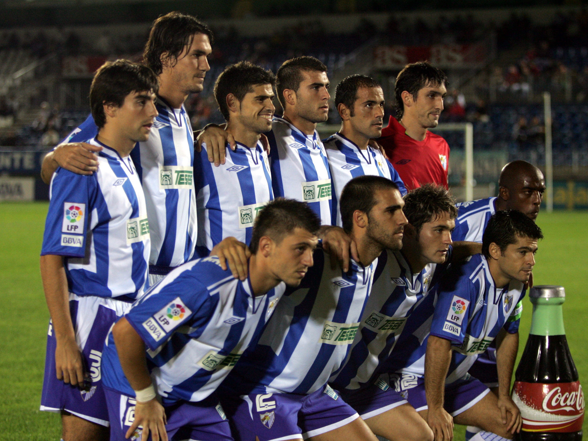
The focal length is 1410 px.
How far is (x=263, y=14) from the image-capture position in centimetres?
6576

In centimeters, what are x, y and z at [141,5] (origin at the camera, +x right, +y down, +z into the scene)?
(-742, -1046, 6837)

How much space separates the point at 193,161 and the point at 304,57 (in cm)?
149

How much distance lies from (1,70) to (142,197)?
61158mm

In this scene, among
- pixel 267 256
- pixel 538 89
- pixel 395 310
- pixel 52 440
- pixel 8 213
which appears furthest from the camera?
pixel 538 89

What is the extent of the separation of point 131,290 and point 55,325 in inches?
17.2

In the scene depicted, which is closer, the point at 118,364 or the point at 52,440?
the point at 118,364

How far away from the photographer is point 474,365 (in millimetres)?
8172

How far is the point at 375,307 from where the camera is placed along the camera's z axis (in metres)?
6.53

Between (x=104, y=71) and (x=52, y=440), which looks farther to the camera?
(x=52, y=440)

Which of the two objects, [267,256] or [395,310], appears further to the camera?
[395,310]

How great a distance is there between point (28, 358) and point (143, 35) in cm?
5451

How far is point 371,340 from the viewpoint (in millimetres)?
6681

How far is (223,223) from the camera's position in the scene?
22.8ft

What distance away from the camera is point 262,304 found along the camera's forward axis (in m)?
5.38

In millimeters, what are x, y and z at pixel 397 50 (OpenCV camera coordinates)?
(4094, -6752, 55847)

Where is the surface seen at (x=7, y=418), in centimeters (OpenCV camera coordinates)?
(-179, 124, 883)

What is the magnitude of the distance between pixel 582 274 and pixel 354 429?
50.4 ft

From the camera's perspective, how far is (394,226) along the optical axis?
5.96 meters

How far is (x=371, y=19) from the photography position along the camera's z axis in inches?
2411

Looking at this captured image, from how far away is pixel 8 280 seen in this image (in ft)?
63.6

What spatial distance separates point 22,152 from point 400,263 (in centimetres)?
4109

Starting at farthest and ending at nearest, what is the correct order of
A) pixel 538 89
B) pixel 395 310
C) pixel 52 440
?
pixel 538 89
pixel 52 440
pixel 395 310
